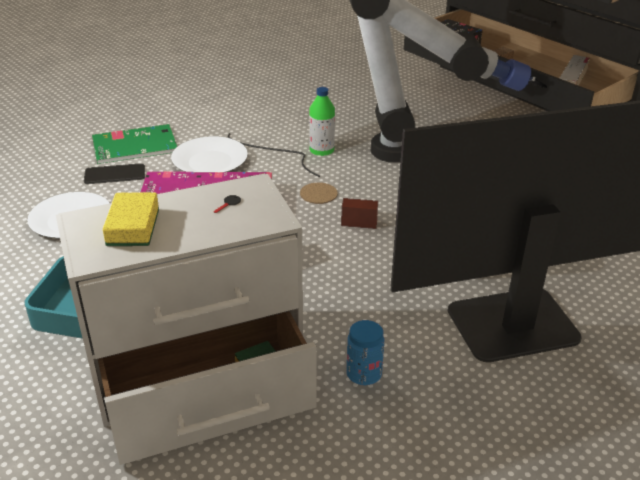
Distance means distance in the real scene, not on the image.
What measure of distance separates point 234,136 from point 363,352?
974mm

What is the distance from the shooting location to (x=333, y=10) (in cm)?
290.7

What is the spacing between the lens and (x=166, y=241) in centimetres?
117.0

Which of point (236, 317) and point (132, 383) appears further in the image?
point (132, 383)

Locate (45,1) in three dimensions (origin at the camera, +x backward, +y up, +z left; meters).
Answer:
(-2.966, 0.921, 1.060)

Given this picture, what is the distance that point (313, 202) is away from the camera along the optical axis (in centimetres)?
183.4

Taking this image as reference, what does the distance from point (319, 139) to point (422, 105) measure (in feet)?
1.406

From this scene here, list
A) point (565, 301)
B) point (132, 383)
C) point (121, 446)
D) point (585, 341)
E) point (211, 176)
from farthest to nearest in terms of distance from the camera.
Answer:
point (211, 176), point (565, 301), point (585, 341), point (132, 383), point (121, 446)

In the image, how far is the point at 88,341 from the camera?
3.845 ft

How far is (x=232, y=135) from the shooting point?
2107 mm

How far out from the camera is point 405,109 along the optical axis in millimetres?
1933

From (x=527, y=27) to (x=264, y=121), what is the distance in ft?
2.583

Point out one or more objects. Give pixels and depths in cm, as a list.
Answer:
- book (133, 143): 204.1 cm
- monitor (516, 215): 132.6 cm

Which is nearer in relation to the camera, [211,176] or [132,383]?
[132,383]

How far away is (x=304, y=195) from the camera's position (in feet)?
6.092

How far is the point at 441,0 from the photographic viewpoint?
300.6 centimetres

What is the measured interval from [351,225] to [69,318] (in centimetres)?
65.4

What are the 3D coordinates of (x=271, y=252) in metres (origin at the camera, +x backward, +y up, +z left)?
(-1.192, -0.019, 0.075)
